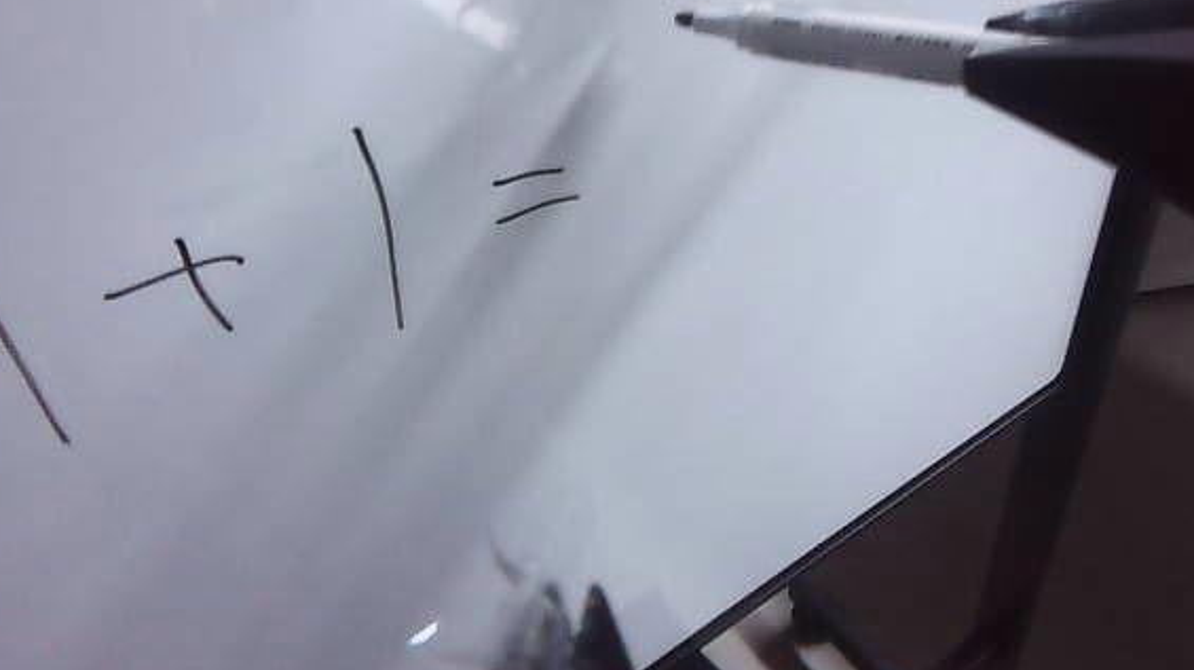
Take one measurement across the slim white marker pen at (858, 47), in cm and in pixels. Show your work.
Physical size ≈ 1.4 cm
Opposite edges: (856, 68), (862, 16)
Size in pixels = sqrt((862 - 856)^2 + (68 - 16)^2) = 52 px
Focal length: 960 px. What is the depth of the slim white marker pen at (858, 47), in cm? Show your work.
Depth = focal length * physical size / size in pixels = 960 * 1.4 / 52 = 25.8 cm
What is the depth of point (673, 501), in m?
0.443
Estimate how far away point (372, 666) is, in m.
0.368
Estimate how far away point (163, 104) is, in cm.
23.1
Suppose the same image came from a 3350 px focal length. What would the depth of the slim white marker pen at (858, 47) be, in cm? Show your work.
Depth = focal length * physical size / size in pixels = 3350 * 1.4 / 52 = 90.2 cm
